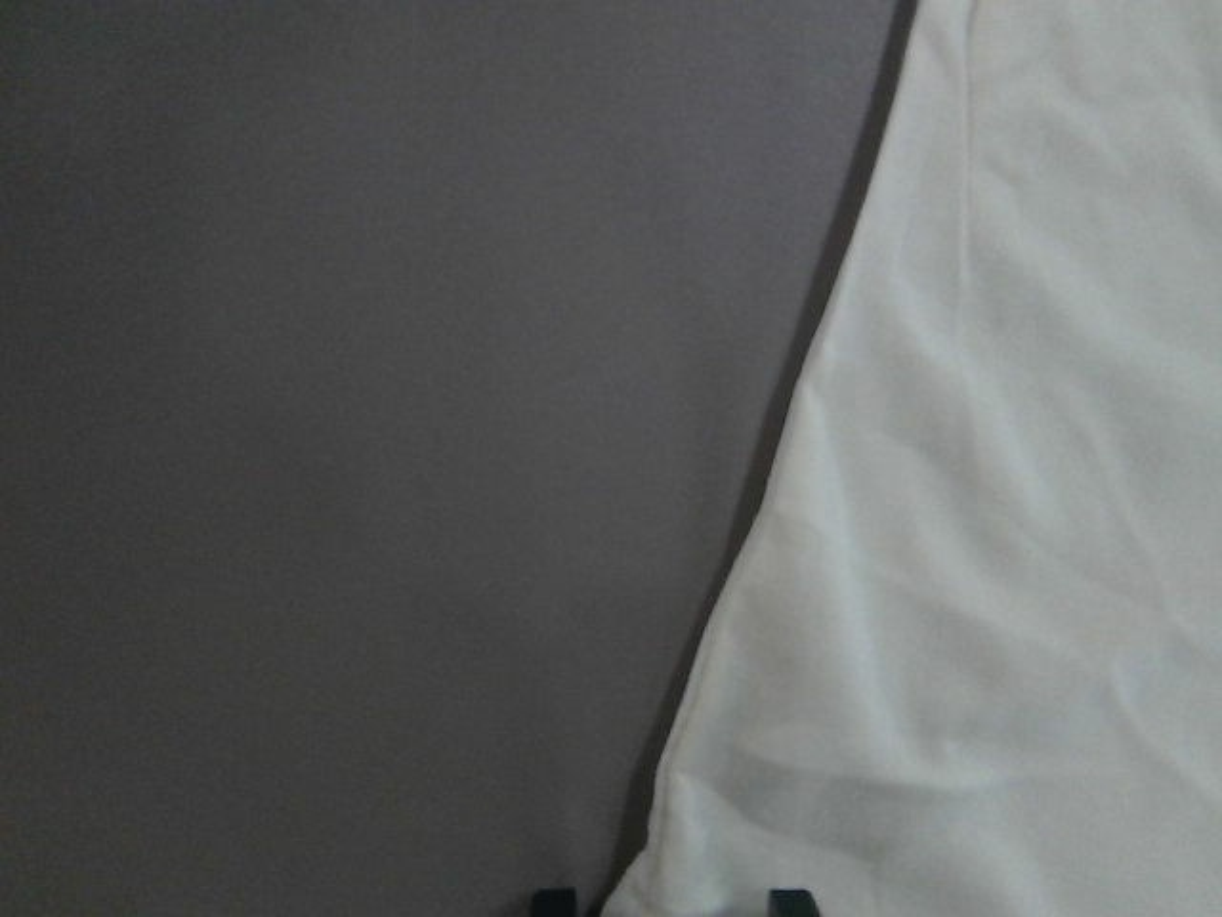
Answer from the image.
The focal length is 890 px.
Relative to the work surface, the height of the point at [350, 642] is 0.0 inches.
